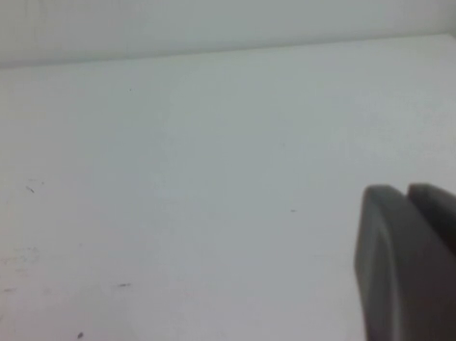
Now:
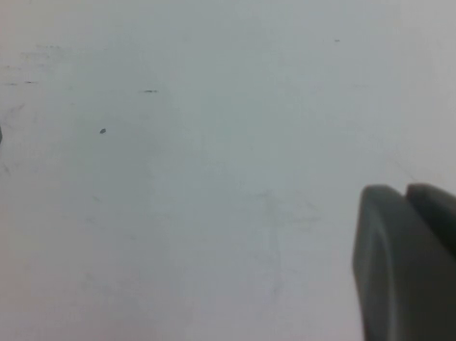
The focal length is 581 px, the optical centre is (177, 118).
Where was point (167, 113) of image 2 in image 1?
[141, 306]
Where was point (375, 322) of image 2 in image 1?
on the gripper
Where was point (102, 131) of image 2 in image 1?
[79, 335]
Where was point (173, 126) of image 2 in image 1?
[147, 320]
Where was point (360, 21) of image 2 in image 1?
[310, 188]
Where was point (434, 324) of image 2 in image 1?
on the gripper
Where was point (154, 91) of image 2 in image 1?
[127, 284]
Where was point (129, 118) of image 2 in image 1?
[105, 317]
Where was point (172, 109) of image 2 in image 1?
[145, 301]
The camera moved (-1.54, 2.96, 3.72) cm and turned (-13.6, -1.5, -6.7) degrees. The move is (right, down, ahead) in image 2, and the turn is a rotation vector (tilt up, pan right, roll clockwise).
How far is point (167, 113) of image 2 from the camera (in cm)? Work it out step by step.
Match in image 1: (141, 306)
Lens distortion: small
Corrected for the turn = (141, 306) rotated by (13.6, 1.5, 6.7) degrees = (145, 158)
Disparity in y = 158 − 113 = 45 px
Pixels from centre = 158 − 118 = 40 px
Depth = (focal length × move down − pixels from centre × move ahead) ÷ disparity = (581 × 2.96 − 40 × 3.72) ÷ 45 = (1719.76 − 148.8) ÷ 45 = 1570.96 ÷ 45 = 34.9 cm
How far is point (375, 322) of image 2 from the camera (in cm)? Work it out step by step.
Match in image 1: it moves with the camera, so can't triangulate
Depth ≈ 10.5 cm
